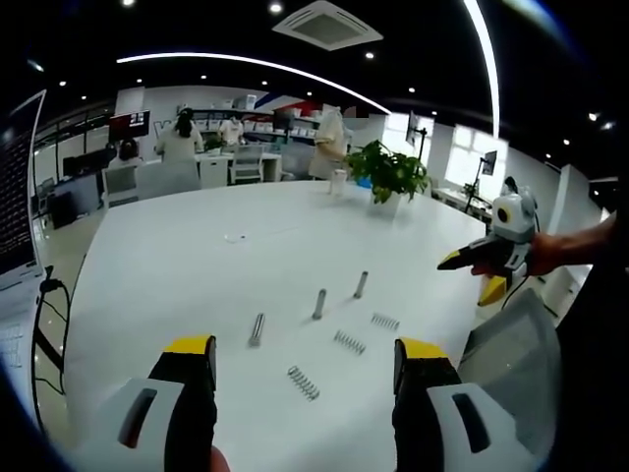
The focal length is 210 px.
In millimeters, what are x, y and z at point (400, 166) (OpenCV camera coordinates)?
(380, -328, 766)

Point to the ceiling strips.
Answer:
(248, 60)

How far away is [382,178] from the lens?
0.81m

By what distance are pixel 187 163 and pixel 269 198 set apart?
27.32 inches

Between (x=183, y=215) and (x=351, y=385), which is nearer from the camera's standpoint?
(x=351, y=385)

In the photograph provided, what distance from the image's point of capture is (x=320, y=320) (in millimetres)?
337

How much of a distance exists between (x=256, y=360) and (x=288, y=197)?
83.4cm

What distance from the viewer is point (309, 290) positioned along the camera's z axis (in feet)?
1.32

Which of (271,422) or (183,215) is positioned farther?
(183,215)

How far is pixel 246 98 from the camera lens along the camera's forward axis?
439.9cm

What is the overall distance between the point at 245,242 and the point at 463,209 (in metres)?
3.58

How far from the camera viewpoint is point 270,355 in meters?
0.26

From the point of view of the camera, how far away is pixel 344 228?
0.71 meters

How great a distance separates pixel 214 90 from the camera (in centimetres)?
391.4

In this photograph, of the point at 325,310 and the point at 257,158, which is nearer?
the point at 325,310

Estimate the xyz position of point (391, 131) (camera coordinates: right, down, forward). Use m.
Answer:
(2.488, -3.451, 5.266)

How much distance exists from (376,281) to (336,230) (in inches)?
10.87

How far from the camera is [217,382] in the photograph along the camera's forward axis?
0.678 ft
